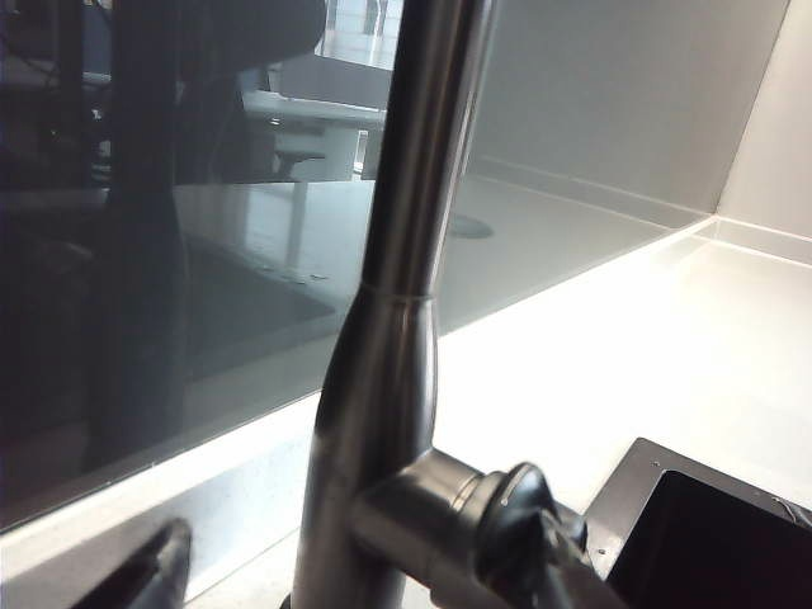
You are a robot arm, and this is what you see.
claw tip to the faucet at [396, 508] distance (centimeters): 8.5
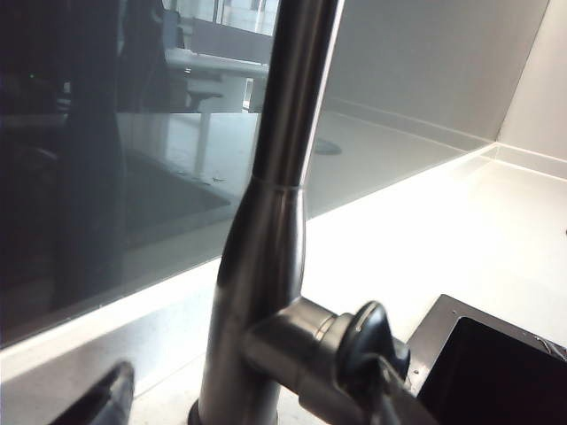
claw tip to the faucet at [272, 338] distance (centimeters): 8.0
